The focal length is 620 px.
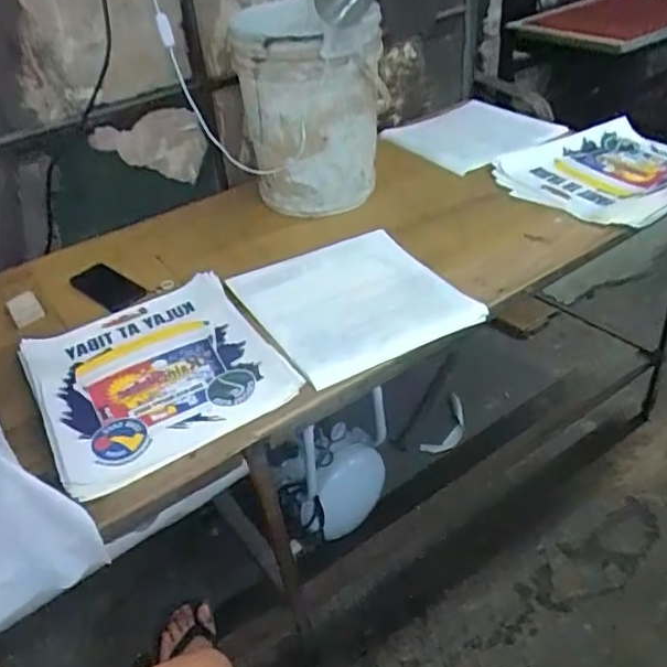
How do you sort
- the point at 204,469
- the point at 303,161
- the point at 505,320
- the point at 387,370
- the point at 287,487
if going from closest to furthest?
the point at 204,469, the point at 387,370, the point at 303,161, the point at 287,487, the point at 505,320

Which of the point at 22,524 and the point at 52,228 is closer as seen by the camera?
the point at 22,524

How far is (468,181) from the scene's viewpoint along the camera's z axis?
1.42 metres

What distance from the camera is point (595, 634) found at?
131.4cm

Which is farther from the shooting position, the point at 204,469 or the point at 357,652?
the point at 357,652

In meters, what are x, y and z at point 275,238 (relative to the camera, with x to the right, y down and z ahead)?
(-0.123, -0.199, 1.292)

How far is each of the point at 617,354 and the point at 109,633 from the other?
1.59 metres

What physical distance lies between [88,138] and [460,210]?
76.6 cm

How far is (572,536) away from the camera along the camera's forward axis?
1.53 meters

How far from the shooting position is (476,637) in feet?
4.44

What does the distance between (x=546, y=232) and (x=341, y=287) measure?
16.52 inches

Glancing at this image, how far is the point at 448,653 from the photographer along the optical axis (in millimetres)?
1339

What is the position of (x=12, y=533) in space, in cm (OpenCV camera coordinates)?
(-35.4, 22.0, 67.4)

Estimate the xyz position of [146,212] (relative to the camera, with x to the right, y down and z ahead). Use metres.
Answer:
(-0.451, -0.292, 1.471)

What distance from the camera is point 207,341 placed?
99.8 cm

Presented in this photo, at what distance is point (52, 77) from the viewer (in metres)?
1.11

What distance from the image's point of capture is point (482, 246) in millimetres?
1167

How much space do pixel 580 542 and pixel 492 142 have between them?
0.98 meters

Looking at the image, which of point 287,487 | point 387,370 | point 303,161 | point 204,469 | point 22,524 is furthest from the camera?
point 287,487

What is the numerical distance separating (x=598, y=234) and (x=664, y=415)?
0.81 metres

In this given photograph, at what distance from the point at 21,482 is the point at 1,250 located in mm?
803

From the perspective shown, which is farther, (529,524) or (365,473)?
(529,524)

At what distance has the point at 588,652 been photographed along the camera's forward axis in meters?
1.30
